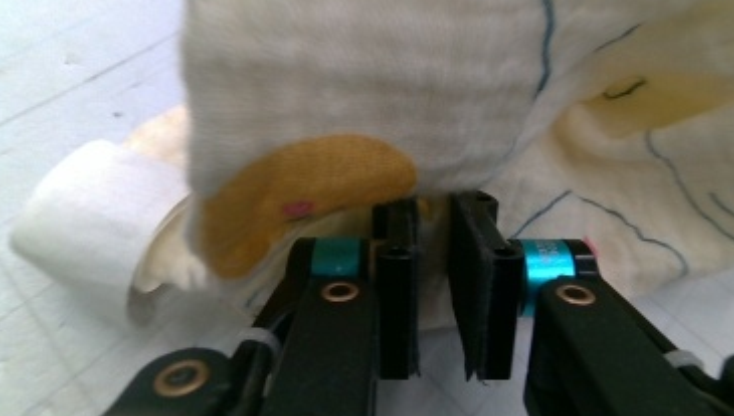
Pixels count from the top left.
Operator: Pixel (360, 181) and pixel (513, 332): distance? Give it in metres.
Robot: 0.038 meters
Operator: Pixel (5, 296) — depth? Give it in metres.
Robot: 0.111 meters
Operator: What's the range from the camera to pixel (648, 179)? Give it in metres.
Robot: 0.104 meters
